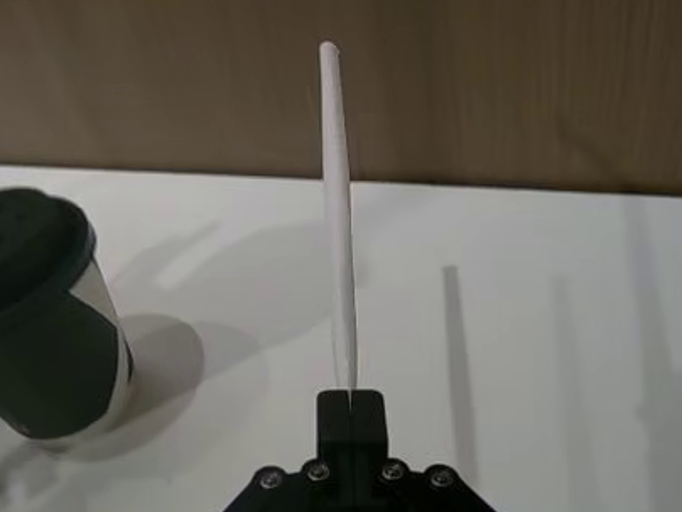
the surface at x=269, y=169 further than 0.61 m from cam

No.

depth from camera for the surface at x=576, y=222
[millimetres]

Somewhere near 390 mm.

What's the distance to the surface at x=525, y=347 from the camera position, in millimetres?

Maybe 330 mm.

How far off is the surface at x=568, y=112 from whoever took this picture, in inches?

Somewhere near 14.9 in.

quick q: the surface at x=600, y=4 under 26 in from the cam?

Yes.

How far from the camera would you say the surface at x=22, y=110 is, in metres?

0.518 m or so.

